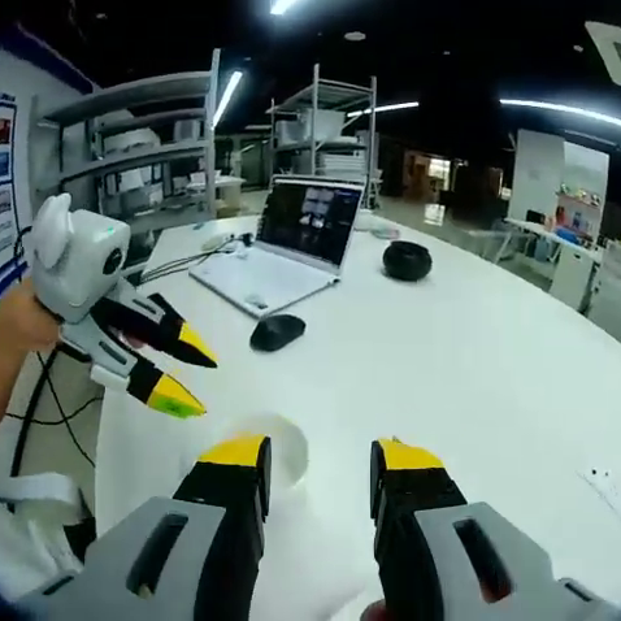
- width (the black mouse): 5.5 centimetres.
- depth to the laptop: 72.8 centimetres.
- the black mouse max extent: 9.3 centimetres.
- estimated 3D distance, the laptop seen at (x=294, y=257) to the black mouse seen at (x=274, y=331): 34.1 centimetres.
